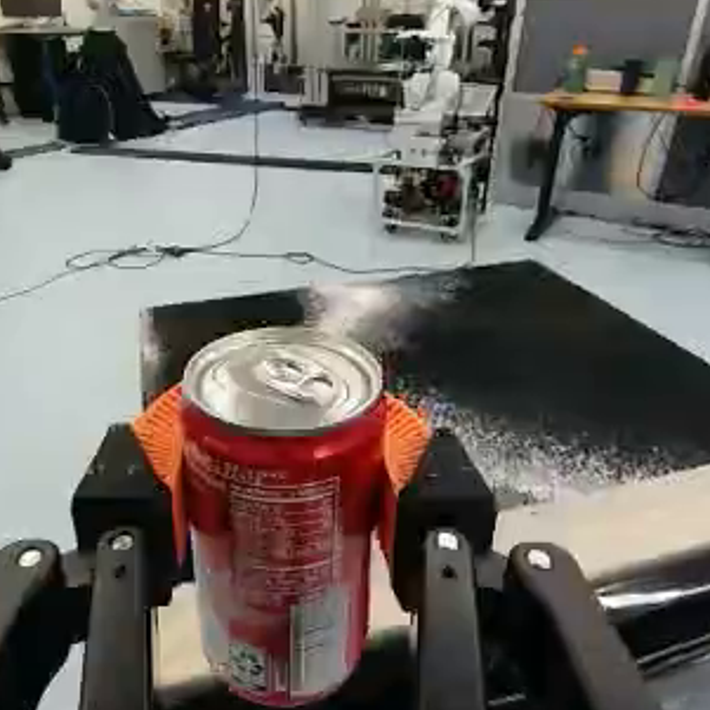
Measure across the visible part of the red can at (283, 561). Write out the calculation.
True size ~ 11.4 cm
Edges: (283, 329), (283, 706)
Size in the image = 706 - 329 = 377 px
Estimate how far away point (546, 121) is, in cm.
330.8
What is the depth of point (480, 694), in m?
0.097
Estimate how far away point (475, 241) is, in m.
3.059
